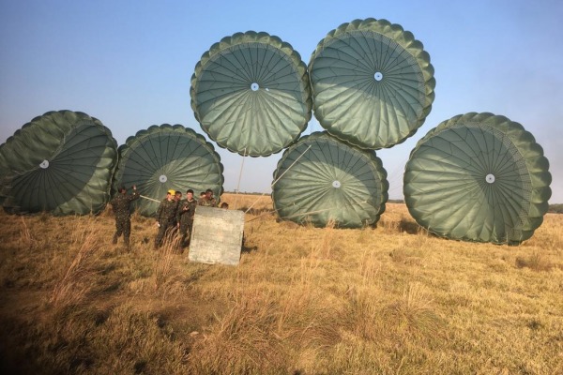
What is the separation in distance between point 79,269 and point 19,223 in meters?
9.11

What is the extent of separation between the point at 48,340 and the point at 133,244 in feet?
21.8

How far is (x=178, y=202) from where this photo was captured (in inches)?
402

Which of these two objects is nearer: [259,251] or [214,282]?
[214,282]

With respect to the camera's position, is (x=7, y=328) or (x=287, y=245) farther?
(x=287, y=245)

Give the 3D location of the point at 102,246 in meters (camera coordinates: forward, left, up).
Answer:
(9.06, 4.47, -1.47)

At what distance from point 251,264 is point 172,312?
10.6 ft

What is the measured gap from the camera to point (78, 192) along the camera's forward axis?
14.9 m

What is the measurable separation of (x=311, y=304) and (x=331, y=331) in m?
0.85

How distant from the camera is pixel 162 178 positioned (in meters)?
15.4

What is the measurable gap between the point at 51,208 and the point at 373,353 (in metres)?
15.0

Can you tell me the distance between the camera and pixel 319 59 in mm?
13727

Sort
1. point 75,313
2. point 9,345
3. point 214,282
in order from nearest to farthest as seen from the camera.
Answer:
point 9,345
point 75,313
point 214,282

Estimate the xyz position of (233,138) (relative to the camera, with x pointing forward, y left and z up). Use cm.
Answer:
(1395, 186, 190)

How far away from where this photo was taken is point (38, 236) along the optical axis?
990 centimetres

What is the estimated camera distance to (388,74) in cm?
1367

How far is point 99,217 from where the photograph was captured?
15172 millimetres

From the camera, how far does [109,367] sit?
336 cm

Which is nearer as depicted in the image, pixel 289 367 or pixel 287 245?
pixel 289 367

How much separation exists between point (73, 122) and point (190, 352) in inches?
543

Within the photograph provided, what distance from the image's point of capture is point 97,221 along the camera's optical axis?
13977 mm

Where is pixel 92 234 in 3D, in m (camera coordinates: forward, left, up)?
(5.99, 3.13, -0.78)

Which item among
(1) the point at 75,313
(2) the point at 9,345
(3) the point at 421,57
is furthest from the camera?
(3) the point at 421,57
